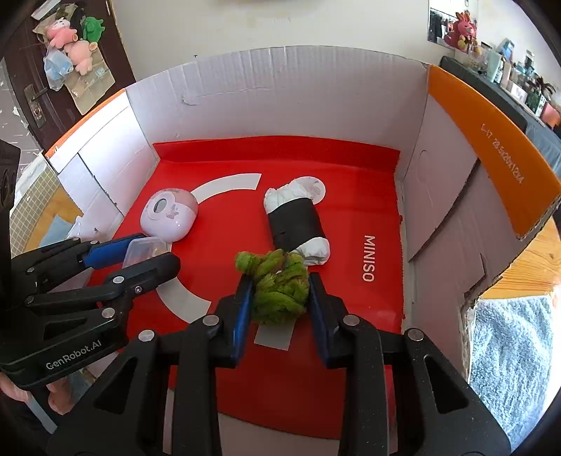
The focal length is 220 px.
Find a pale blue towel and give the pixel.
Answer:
(512,361)

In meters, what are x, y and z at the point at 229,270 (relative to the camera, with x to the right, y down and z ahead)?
(-0.033, 0.031, 0.142)

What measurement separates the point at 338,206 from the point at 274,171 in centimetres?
6.7

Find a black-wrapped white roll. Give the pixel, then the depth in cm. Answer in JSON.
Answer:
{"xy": [298, 220], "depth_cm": 13.7}

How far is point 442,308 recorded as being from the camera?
0.259 ft

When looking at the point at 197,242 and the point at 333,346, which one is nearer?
the point at 333,346

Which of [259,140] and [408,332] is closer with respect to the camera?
[408,332]

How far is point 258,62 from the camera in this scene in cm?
13.1

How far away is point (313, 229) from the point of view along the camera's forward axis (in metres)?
0.13

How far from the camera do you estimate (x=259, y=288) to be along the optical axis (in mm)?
104

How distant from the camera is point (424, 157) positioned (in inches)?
4.88

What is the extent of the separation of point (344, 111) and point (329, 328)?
0.482ft

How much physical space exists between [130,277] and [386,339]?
0.13 meters

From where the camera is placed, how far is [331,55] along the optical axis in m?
0.11

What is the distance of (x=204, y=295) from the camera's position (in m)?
0.13

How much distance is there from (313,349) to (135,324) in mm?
123

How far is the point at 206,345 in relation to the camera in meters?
0.06

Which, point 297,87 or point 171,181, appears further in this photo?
point 171,181

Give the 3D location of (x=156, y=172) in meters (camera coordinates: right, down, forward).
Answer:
(-0.144, -0.060, 0.220)
